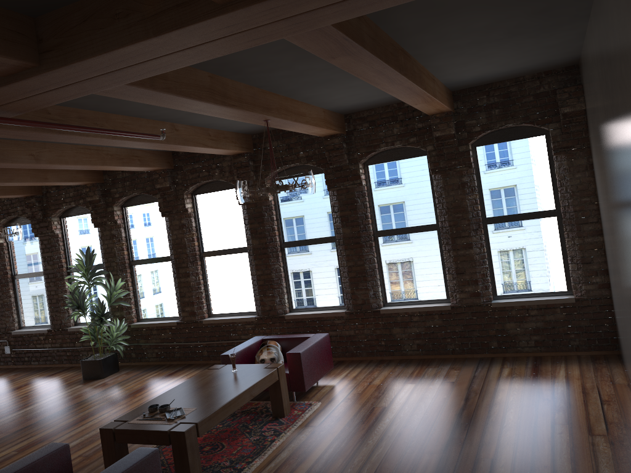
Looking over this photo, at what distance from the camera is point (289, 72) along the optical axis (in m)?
4.88

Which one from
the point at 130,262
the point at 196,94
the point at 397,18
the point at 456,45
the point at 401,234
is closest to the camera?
the point at 397,18

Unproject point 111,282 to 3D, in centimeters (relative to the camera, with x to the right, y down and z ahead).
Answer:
(-348, 121, 932)

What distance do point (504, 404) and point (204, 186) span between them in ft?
17.8

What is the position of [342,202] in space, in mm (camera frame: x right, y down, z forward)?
(373, -116, 7592)

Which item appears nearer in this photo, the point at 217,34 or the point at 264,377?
the point at 217,34

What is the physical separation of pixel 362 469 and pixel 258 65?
3412mm

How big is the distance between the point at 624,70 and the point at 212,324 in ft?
22.6

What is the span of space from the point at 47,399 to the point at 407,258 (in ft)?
18.0

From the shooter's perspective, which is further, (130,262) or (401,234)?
(130,262)

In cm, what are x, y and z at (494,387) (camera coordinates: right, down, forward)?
(191, 188, 583)

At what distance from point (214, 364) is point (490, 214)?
473 cm

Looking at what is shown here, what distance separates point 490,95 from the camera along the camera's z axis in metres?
6.70

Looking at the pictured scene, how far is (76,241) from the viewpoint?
9.86 metres

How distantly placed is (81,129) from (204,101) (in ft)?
3.25

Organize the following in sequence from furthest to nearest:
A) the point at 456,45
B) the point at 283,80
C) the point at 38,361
1. the point at 38,361
2. the point at 283,80
3. the point at 456,45

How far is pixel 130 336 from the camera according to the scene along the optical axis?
894 centimetres

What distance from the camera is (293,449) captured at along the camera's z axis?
4.99 metres

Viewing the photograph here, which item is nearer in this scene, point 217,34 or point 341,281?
point 217,34

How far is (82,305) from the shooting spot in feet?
29.2

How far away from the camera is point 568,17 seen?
4409mm

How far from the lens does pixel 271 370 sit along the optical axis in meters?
5.69

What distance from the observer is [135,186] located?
29.4 ft
